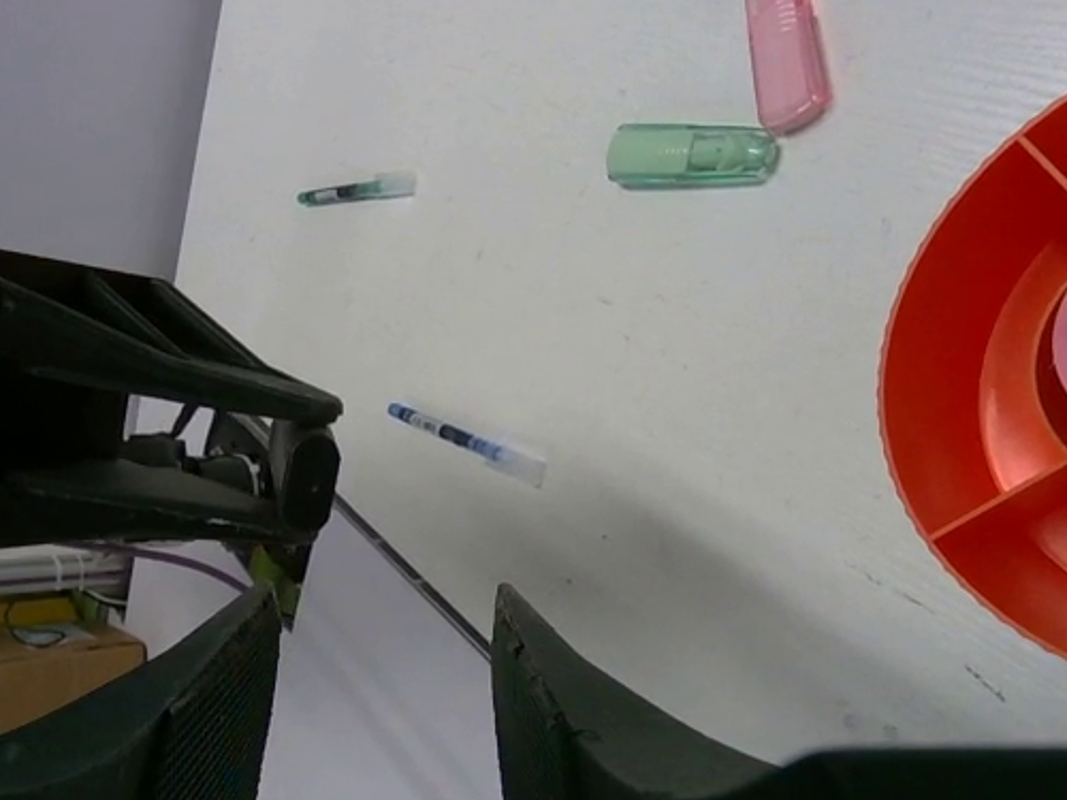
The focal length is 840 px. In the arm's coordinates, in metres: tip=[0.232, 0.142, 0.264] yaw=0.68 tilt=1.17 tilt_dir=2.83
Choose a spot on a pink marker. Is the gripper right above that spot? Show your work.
Pink marker: pixel (792, 86)
Spot straight below the gripper: (947, 547)
Error right in the picture ≈ -0.054 m
Error up in the picture ≈ 0.183 m
Picture right, in the arm's axes = (cos(yaw), sin(yaw)) = (cos(0.68), sin(0.68)) = (0.778, 0.629)
Picture up, in the arm's axes = (-sin(yaw), cos(yaw)) = (-0.629, 0.778)
Move = error right × picture right + error up × picture up = -0.054 × (0.778, 0.629) + 0.183 × (-0.629, 0.778) = (-0.157, 0.108) m
Goal = tip + move = (0.232, 0.142) + (-0.157, 0.108) = (0.075, 0.250) m
Length of the move = √((-0.157)² + 0.108²) = 0.191 m
Lined up (within 0.02 m)? 0.191 ≥ 0.02, so no
